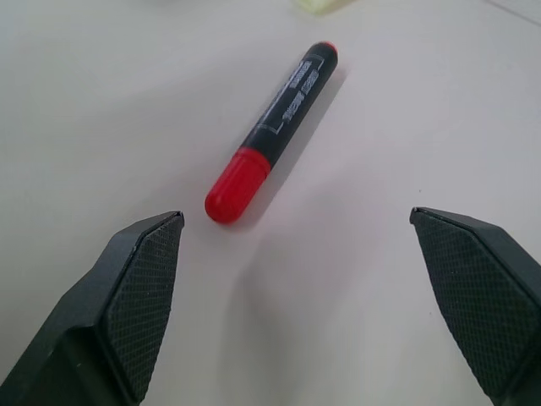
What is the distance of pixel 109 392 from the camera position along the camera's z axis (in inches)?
2.42

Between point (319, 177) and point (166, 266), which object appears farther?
point (319, 177)

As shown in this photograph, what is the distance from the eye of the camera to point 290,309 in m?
0.129

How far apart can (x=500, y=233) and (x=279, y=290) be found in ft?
0.263

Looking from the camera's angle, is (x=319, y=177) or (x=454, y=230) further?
(x=319, y=177)

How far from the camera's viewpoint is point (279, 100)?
16.1 centimetres

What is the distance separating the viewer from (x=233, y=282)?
0.132 meters

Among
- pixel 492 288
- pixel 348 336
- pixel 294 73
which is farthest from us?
pixel 294 73

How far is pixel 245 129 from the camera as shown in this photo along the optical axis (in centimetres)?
17.0

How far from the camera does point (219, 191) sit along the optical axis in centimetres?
13.7

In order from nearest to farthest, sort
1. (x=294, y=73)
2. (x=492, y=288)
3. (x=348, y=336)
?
1. (x=492, y=288)
2. (x=348, y=336)
3. (x=294, y=73)

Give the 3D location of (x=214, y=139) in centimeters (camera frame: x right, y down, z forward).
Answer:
(-2.5, -3.1, 16.4)

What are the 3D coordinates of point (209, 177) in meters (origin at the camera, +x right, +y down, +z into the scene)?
(-0.026, -0.012, 0.155)

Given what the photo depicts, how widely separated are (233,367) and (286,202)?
71 millimetres

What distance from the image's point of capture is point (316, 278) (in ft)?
0.444

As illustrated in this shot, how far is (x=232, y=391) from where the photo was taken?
0.373 feet

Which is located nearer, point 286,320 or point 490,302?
point 490,302

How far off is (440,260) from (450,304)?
0.037 feet

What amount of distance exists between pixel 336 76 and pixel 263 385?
0.539 feet

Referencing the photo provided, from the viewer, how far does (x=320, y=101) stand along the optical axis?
0.606ft

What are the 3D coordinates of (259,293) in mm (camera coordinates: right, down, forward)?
(-2, 36, 131)

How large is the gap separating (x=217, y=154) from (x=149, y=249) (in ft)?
0.302

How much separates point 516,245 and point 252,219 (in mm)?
97
